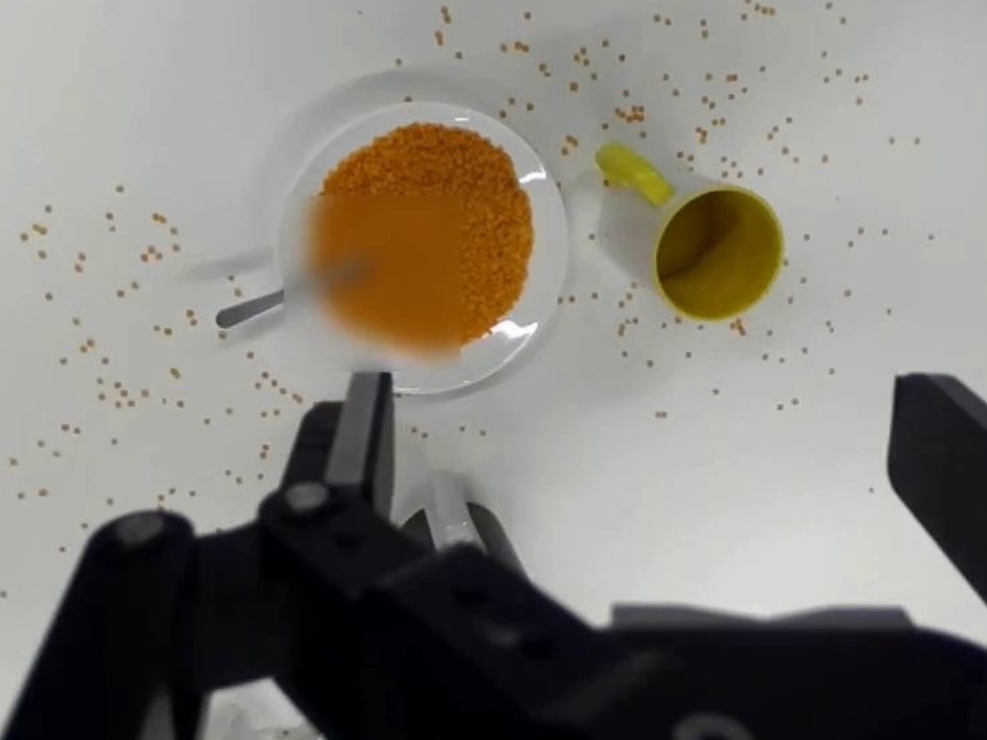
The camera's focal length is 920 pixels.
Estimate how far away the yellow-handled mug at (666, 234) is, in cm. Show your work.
Actual size ~ 11.5 cm
Edge pixels: (602, 211), (777, 275)
Size in the image = sqrt((777 - 602)**2 + (275 - 211)**2) = 186 px
Distance from the camera = focal length * actual size / size in the image = 920 * 11.5 / 186 = 56.9 cm
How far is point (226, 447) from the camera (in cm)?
60.1
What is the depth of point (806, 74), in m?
0.615
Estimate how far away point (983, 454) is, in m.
0.133
